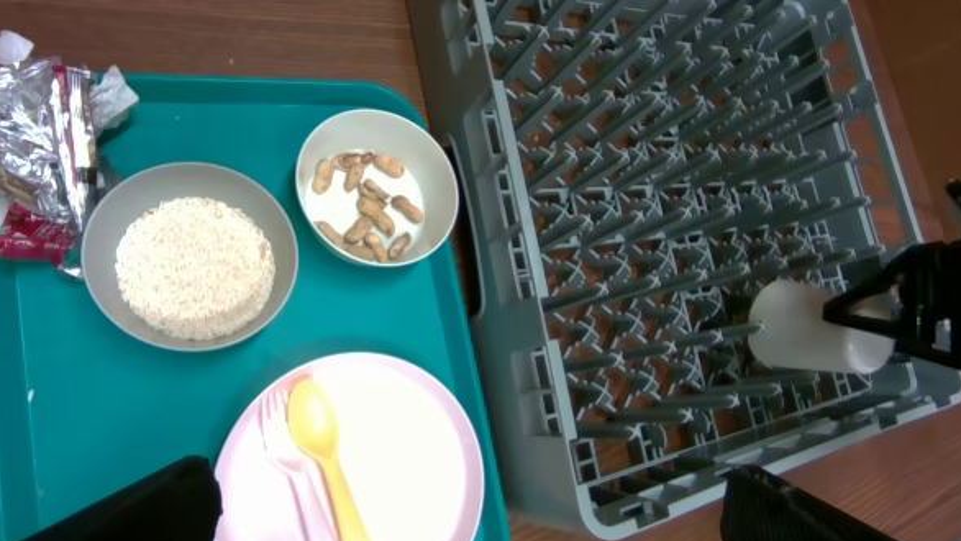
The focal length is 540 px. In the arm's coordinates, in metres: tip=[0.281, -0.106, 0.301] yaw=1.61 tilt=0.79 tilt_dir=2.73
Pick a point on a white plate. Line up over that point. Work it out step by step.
White plate: at (405, 443)
Spot straight below the gripper: (289, 440)
Offset right in the picture ≈ 0.082 m
Offset up in the picture ≈ -0.002 m
Picture right, in the arm's axes = (cos(yaw), sin(yaw)) = (cos(1.61), sin(1.61)) = (-0.039, 0.999)
Picture up, in the arm's axes = (-sin(yaw), cos(yaw)) = (-0.999, -0.039)
Move = offset right × picture right + offset up × picture up = 0.082 × (-0.039, 0.999) + (-0.002) × (-0.999, -0.039) = (-0.001, 0.082) m
Target = tip + move = (0.281, -0.106) + (-0.001, 0.082) = (0.280, -0.024) m
Length of the move = √((-0.001)² + 0.082²) = 0.082 m
Lined up already (within 0.02 m)? 0.082 ≥ 0.02, so no
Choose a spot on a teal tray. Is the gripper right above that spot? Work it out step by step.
Teal tray: at (12, 443)
Spot straight below the gripper: (289, 440)
Offset right in the picture ≈ -0.153 m
Offset up in the picture ≈ -0.003 m
Picture right, in the arm's axes = (cos(yaw), sin(yaw)) = (cos(1.61), sin(1.61)) = (-0.039, 0.999)
Picture up, in the arm's axes = (-sin(yaw), cos(yaw)) = (-0.999, -0.039)
Move = offset right × picture right + offset up × picture up = -0.153 × (-0.039, 0.999) + (-0.003) × (-0.999, -0.039) = (0.009, -0.153) m
Target = tip + move = (0.281, -0.106) + (0.009, -0.153) = (0.290, -0.259) m
Length of the move = √(0.009² + (-0.153)²) = 0.153 m
Lined up (within 0.02 m)? 0.153 ≥ 0.02, so no
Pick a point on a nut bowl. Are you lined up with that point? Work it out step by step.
Nut bowl: at (376, 186)
Spot straight below the gripper: (289, 440)
Offset right in the picture ≈ 0.049 m
Offset up in the picture ≈ 0.194 m
Picture right, in the arm's axes = (cos(yaw), sin(yaw)) = (cos(1.61), sin(1.61)) = (-0.039, 0.999)
Picture up, in the arm's axes = (-sin(yaw), cos(yaw)) = (-0.999, -0.039)
Move = offset right × picture right + offset up × picture up = 0.049 × (-0.039, 0.999) + 0.194 × (-0.999, -0.039) = (-0.196, 0.041) m
Target = tip + move = (0.281, -0.106) + (-0.196, 0.041) = (0.085, -0.065) m
Length of the move = √((-0.196)² + 0.041²) = 0.200 m
Lined up (within 0.02 m)? 0.200 ≥ 0.02, so no
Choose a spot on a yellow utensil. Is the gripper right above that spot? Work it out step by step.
Yellow utensil: at (327, 476)
Spot straight below the gripper: (289, 440)
Offset right in the picture ≈ 0.026 m
Offset up in the picture ≈ -0.024 m
Picture right, in the arm's axes = (cos(yaw), sin(yaw)) = (cos(1.61), sin(1.61)) = (-0.039, 0.999)
Picture up, in the arm's axes = (-sin(yaw), cos(yaw)) = (-0.999, -0.039)
Move = offset right × picture right + offset up × picture up = 0.026 × (-0.039, 0.999) + (-0.024) × (-0.999, -0.039) = (0.023, 0.027) m
Target = tip + move = (0.281, -0.106) + (0.023, 0.027) = (0.304, -0.079) m
Length of the move = √(0.023² + 0.027²) = 0.035 m
Lined up (within 0.02 m)? 0.035 ≥ 0.02, so no
